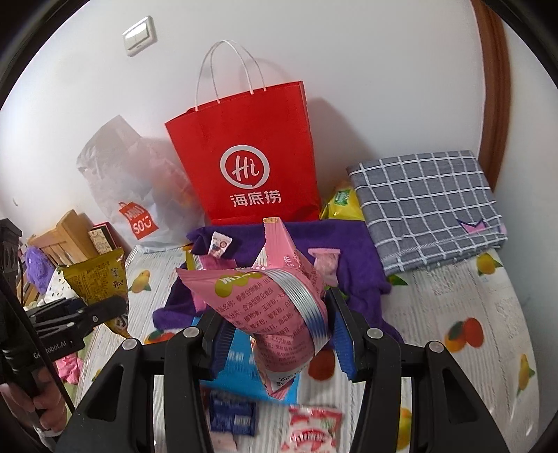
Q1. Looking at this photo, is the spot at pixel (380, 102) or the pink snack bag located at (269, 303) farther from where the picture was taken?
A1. the spot at pixel (380, 102)

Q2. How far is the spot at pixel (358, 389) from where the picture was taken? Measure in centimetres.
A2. 20.6 cm

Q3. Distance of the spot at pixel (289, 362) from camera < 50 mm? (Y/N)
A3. N

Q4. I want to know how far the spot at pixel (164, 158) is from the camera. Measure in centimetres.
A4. 37.4 cm

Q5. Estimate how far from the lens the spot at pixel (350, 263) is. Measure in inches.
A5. 13.1 in

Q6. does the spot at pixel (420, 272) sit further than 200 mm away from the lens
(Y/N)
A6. Y

